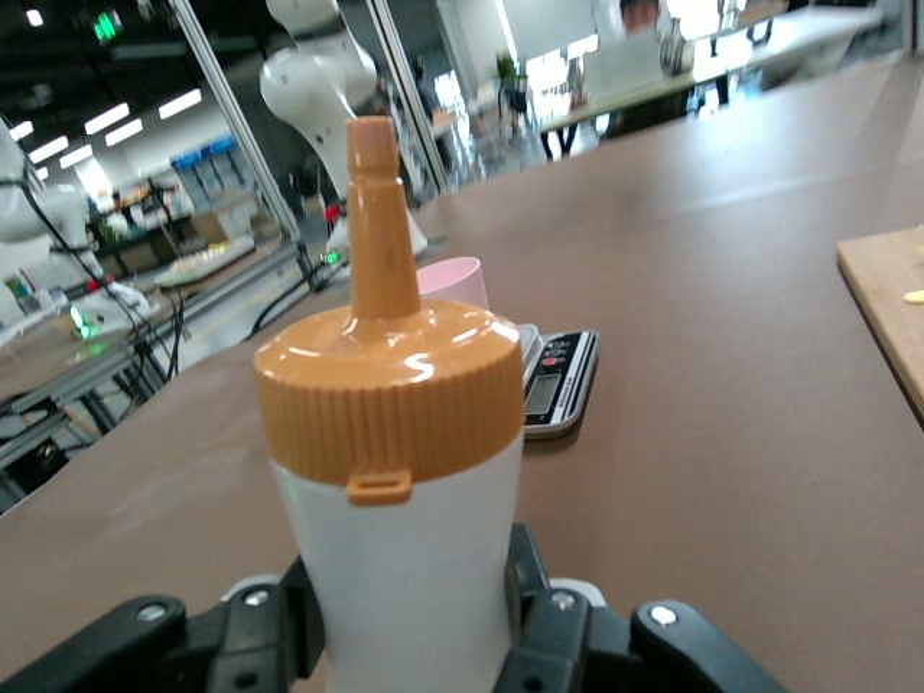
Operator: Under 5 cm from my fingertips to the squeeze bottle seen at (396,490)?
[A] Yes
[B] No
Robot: B
